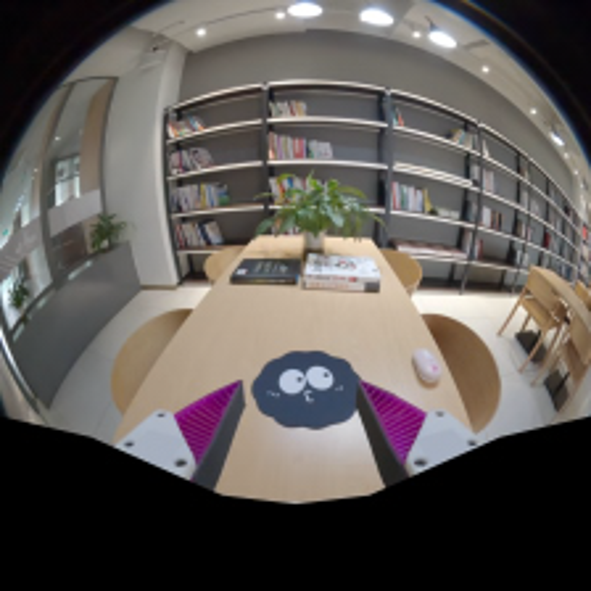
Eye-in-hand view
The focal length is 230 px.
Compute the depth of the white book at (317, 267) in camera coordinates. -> 81.8 cm
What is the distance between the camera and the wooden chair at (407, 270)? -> 112.4 cm
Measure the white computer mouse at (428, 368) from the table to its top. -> 3.6 cm
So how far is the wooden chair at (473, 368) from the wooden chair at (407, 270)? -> 70.4 cm
